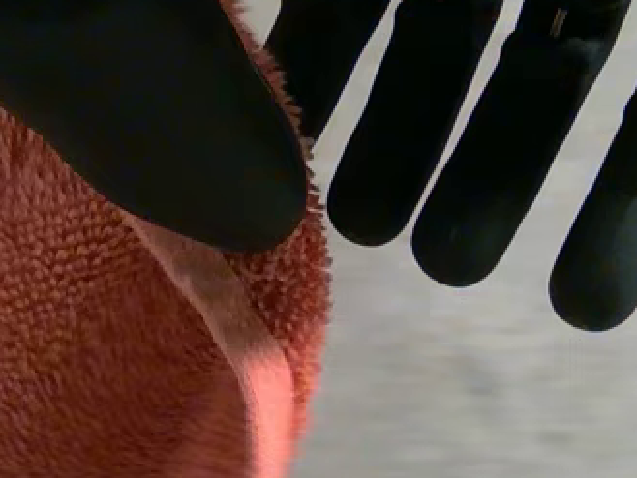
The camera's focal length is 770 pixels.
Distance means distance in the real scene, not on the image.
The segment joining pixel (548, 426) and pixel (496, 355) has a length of 0.067m.
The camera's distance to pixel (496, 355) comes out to 0.574m.
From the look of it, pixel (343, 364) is 0.570m from the camera.
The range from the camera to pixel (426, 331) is 0.578m.
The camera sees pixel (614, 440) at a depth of 0.559m.
